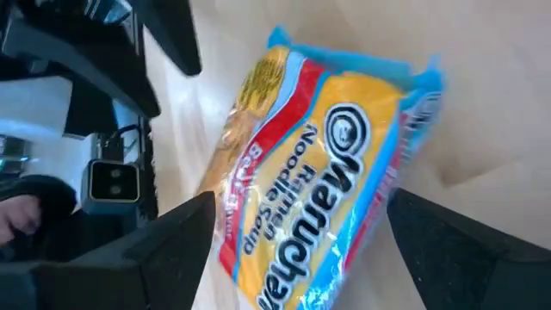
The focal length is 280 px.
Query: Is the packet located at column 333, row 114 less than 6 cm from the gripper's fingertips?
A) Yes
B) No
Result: A
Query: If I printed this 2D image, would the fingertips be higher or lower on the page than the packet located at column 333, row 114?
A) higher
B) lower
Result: B
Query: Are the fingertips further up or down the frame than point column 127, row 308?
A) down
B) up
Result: B
